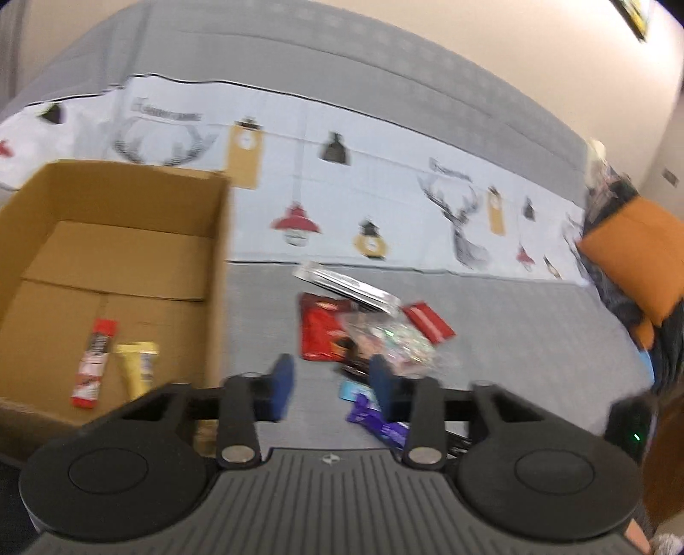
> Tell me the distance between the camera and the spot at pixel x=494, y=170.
Around 727 mm
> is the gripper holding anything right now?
No, it's empty.
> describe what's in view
A black two-jaw gripper faces a bed with a grey patterned cover, with an open cardboard box on the left holding two wrapped items, more colourful packets lying loose in the middle, and an orange cushion at the right.
